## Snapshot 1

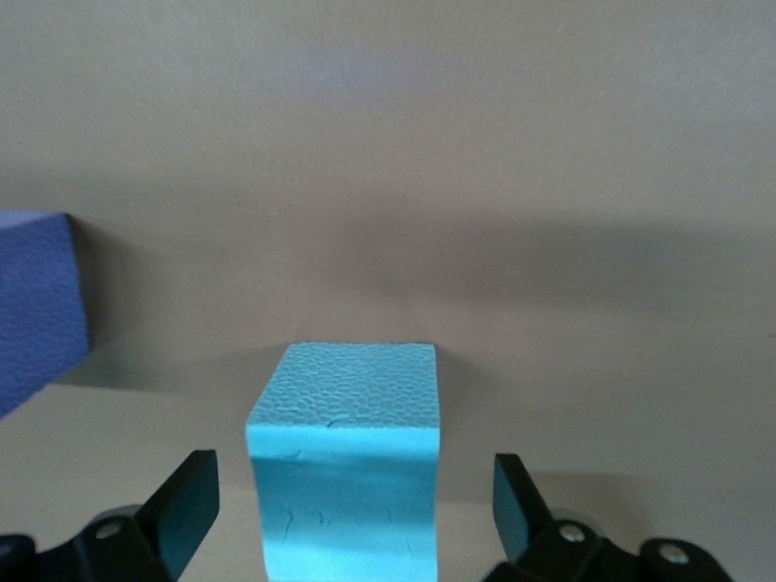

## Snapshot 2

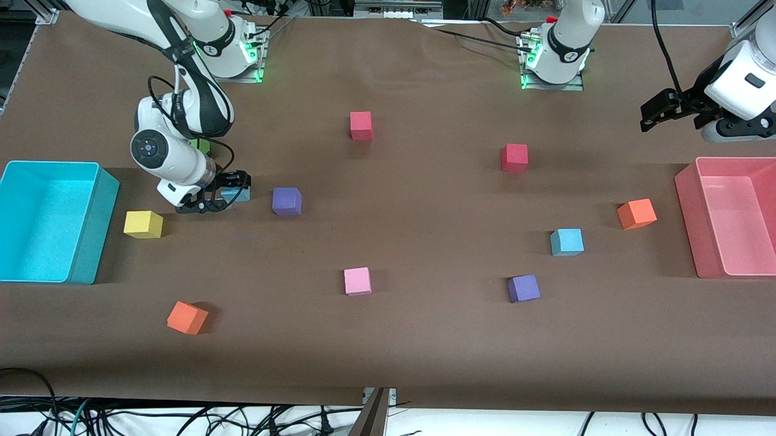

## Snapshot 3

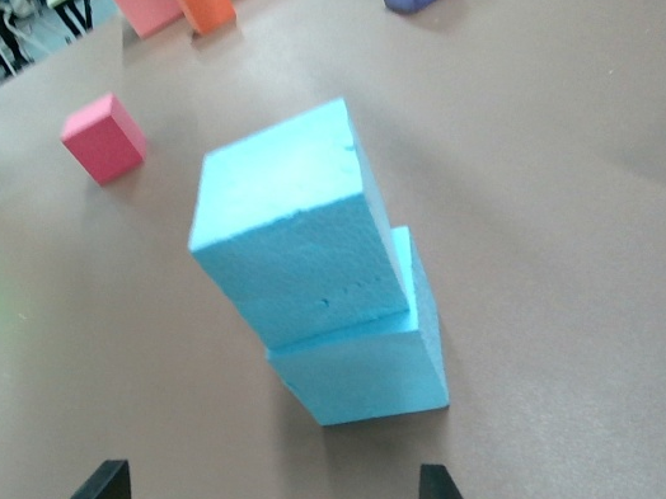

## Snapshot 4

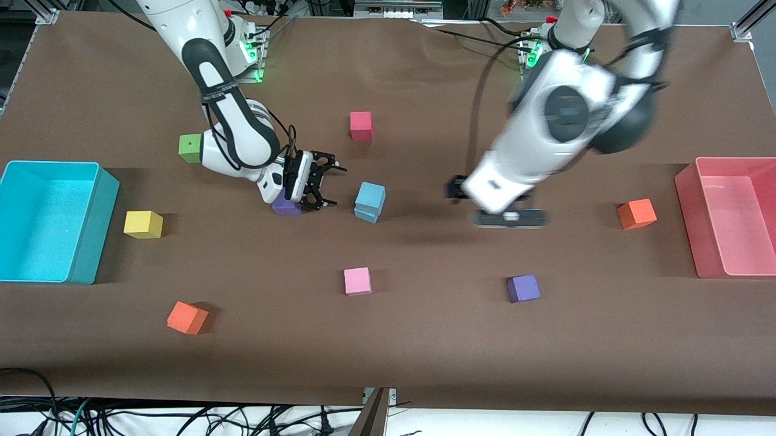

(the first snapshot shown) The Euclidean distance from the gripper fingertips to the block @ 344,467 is 2.6 cm.
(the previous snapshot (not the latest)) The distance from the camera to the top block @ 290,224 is 14.7 cm.
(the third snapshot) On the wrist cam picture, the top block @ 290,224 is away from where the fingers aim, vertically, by 8.2 cm up.
